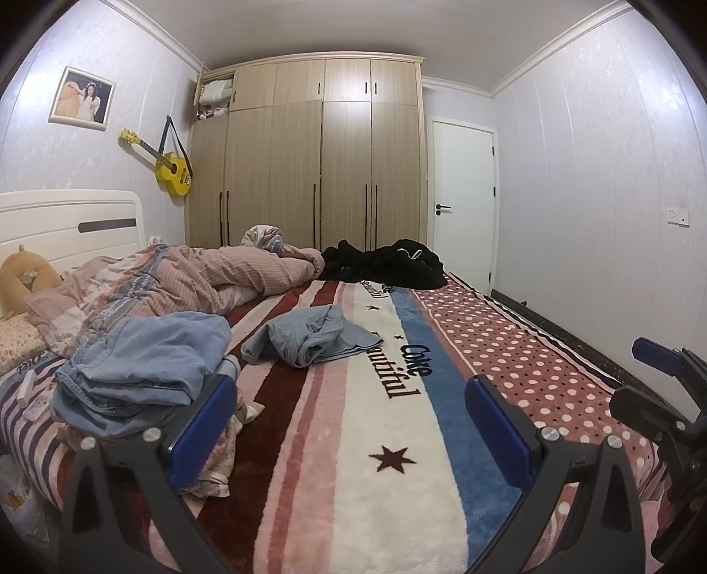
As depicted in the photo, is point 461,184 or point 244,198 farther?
point 461,184

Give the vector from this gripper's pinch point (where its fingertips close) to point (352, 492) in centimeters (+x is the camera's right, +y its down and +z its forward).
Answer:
(0.2, 18.2, 11.3)

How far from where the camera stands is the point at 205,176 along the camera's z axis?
6.630 feet

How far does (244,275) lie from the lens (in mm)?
916

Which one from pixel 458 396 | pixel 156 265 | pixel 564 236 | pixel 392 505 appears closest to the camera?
pixel 392 505

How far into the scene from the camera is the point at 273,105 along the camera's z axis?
1.859 m

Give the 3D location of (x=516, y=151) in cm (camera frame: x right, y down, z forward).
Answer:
(169.4, -150.1, 210.2)

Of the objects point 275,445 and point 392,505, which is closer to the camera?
point 392,505

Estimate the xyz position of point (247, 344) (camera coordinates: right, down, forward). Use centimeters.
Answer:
(-21.9, 9.9, 53.7)

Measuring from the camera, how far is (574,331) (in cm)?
155.4

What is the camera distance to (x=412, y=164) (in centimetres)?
204.2

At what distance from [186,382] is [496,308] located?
3.076 ft

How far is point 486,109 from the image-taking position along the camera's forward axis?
2.325m

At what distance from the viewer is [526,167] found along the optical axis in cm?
200.0

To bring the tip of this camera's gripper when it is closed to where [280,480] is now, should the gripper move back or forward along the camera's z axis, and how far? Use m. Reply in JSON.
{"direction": "forward", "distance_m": 0.126}

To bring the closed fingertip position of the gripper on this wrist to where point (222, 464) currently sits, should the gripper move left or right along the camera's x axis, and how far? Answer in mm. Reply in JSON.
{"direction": "left", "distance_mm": 149}

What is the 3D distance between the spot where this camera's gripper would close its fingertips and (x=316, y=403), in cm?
31.5

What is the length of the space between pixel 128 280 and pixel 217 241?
162.6 cm

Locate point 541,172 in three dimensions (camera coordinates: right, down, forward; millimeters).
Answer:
(1700, -1114, 1789)

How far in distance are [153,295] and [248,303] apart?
38.7 centimetres

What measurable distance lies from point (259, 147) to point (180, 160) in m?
0.719

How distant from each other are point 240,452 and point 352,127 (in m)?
2.319

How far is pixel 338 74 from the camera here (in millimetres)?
1791

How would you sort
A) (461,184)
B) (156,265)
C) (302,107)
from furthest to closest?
(461,184)
(302,107)
(156,265)

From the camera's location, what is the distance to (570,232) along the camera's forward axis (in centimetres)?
156.6

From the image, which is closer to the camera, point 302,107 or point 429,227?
point 302,107

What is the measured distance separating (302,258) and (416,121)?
5.532ft
